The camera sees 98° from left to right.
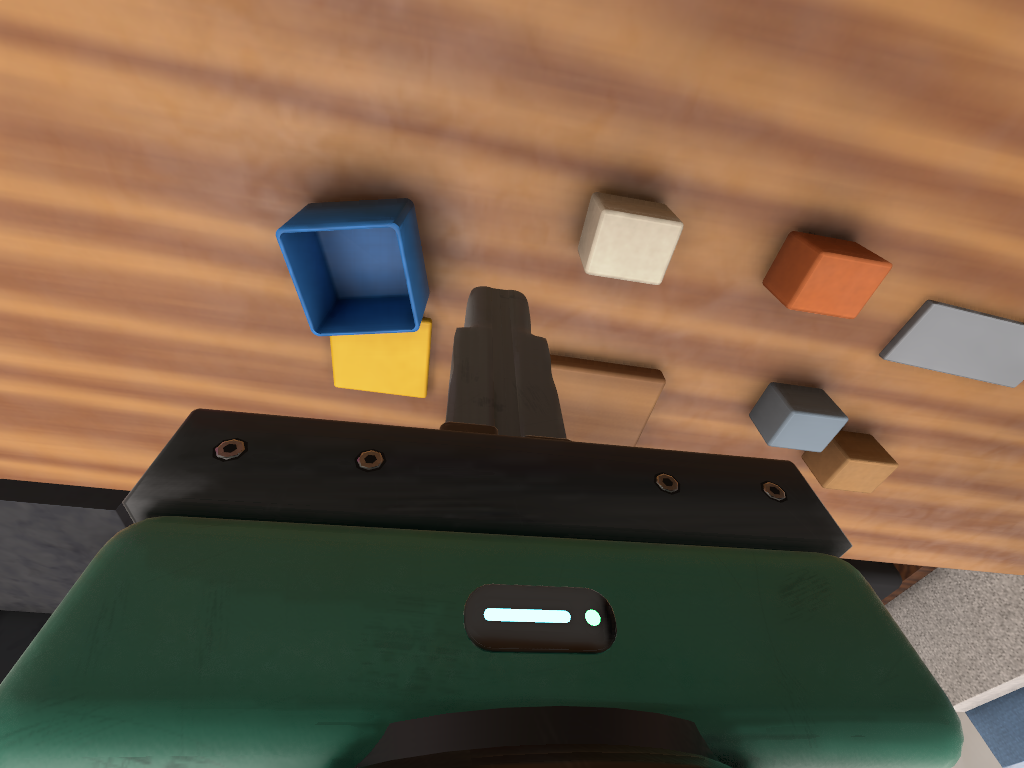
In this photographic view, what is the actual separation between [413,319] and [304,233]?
83 mm

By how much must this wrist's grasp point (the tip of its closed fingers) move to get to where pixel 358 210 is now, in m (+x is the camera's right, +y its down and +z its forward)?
(-0.085, -0.077, 0.103)

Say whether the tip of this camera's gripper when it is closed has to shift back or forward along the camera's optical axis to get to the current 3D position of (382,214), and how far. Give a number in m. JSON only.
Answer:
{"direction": "forward", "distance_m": 0.094}

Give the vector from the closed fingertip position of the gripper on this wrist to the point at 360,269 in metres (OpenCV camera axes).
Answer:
(-0.099, -0.054, 0.148)

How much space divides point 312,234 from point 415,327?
0.090 metres

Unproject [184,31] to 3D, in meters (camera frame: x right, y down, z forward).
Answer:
(-0.170, -0.183, 0.233)

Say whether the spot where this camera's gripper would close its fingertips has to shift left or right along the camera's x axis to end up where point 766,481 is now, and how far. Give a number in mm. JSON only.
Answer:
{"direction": "right", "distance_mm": 53}

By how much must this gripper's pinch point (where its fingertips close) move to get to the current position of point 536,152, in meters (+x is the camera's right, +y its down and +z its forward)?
(0.021, -0.113, 0.106)

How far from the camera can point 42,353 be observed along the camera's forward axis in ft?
1.162

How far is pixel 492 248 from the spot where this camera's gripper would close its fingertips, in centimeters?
15.7

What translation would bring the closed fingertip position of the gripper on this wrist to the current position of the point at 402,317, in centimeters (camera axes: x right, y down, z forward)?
(-6.7, -1.8, 13.6)

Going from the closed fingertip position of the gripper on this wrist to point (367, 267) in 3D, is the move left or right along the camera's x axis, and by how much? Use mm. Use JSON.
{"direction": "left", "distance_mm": 94}

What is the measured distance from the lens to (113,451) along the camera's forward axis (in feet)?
1.386

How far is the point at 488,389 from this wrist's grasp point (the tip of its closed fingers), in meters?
0.060

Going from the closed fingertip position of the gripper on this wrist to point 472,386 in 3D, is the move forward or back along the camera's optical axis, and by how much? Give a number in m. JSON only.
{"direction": "back", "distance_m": 0.053}

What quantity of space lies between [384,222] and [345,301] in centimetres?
9.5

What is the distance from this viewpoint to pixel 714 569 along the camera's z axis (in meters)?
0.065

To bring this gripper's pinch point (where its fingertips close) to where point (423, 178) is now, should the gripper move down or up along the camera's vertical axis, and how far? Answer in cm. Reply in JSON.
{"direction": "up", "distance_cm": 10.2}

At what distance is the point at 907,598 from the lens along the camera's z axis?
1.586 metres

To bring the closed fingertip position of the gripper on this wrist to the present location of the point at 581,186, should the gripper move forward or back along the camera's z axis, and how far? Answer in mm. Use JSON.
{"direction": "forward", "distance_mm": 118}
